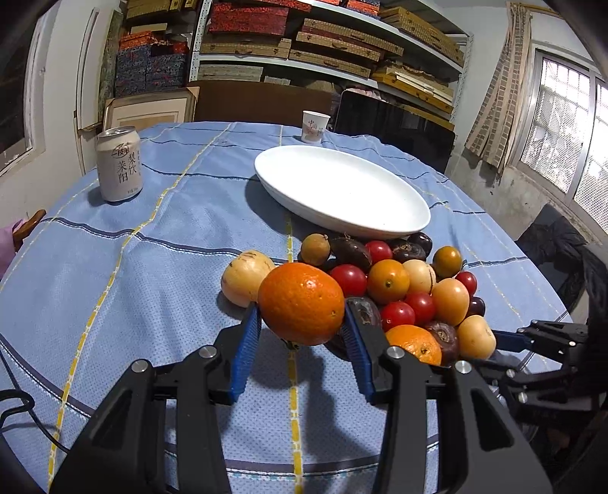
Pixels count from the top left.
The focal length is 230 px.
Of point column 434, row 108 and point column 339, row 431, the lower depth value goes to point column 339, row 431.
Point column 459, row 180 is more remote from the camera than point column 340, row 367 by 135 centimetres.
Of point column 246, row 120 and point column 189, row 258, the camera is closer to point column 189, row 258.
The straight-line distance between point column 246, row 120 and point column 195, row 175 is 114 centimetres.
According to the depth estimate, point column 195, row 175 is 31 centimetres from the camera.
